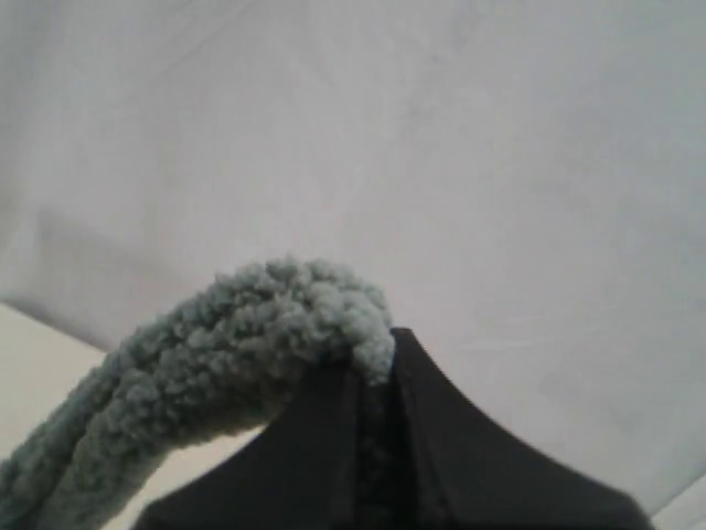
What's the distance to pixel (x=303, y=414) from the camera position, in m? Pixel (x=303, y=414) sits about 0.081 metres away.
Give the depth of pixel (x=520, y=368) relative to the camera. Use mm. Pixel (x=520, y=368) sits about 563 millimetres away.
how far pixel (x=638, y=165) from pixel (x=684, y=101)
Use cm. I get 6.3 centimetres.
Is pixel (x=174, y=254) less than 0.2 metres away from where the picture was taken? no
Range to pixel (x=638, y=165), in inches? Roughly 19.2 inches.
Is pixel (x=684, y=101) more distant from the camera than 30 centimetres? yes
